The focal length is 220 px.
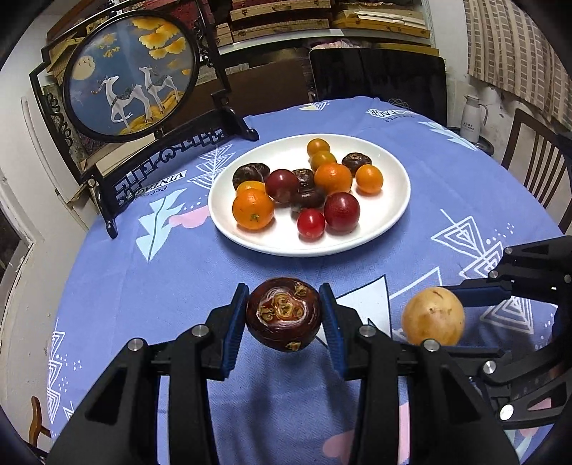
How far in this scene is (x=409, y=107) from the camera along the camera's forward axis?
101.9cm

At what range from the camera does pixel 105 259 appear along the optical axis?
293mm

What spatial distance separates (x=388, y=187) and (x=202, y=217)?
0.848ft

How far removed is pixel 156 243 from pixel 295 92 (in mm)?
1102

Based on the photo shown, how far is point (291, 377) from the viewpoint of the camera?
0.474 feet

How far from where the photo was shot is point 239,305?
0.332ft

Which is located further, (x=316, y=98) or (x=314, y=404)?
(x=316, y=98)

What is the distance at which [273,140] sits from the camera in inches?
17.87

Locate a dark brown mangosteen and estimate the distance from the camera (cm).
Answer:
[283, 314], 10.2 cm

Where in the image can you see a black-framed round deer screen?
[132, 71]

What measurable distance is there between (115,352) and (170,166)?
0.402 meters

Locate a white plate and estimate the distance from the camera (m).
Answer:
(390,218), 0.198 m

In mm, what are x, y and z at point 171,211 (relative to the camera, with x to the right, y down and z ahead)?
(-187, -40, 334)

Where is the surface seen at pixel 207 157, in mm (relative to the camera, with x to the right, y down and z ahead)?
(-177, -182, 470)

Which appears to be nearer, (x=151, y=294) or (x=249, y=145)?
(x=151, y=294)

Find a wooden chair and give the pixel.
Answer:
[536,168]

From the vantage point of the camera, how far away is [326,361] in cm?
14.9

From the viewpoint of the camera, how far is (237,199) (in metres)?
0.231

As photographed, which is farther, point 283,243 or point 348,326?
point 283,243

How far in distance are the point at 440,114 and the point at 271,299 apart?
1674 millimetres

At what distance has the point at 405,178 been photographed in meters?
0.231
